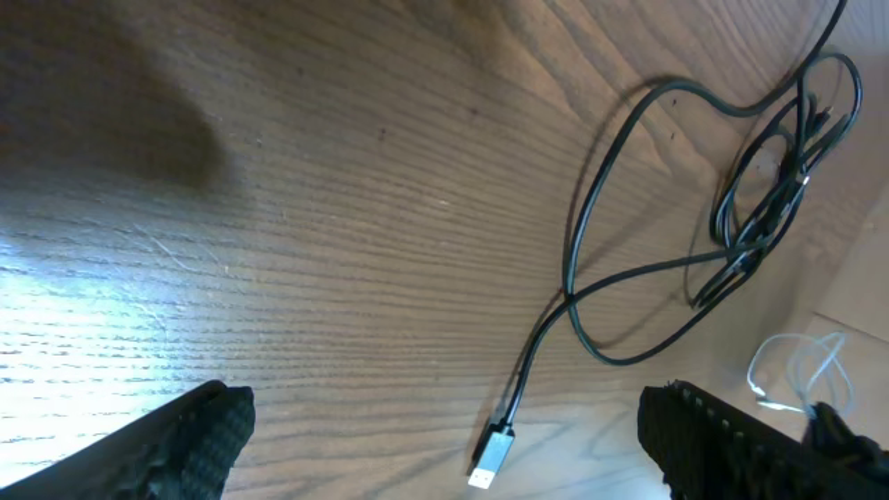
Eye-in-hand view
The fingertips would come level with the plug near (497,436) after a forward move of 11 centimetres.
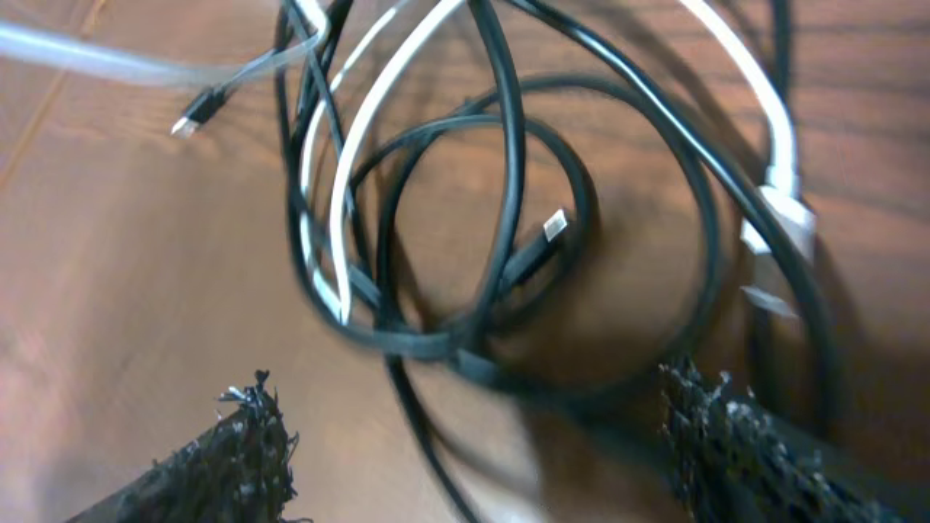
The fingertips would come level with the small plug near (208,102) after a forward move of 26 centimetres.
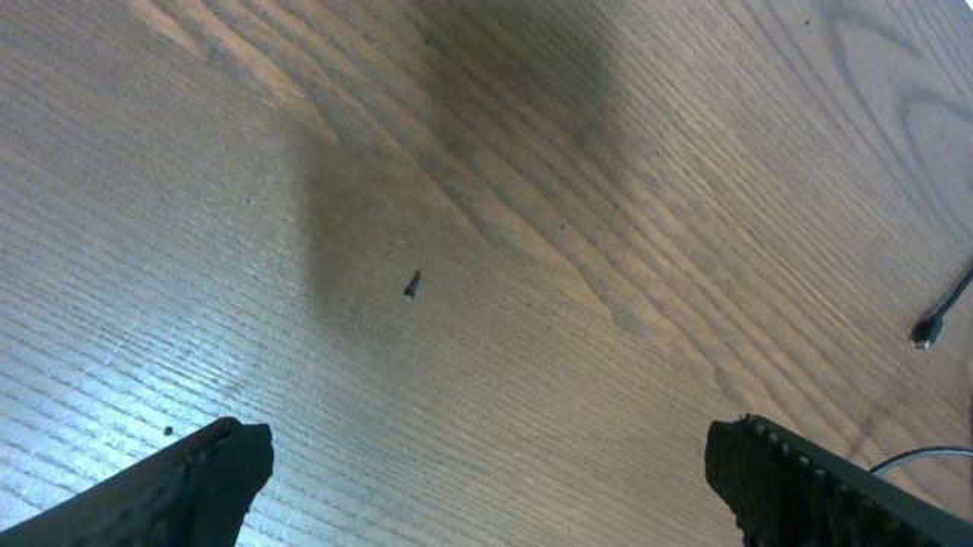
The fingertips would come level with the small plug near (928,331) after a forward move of 23 centimetres.
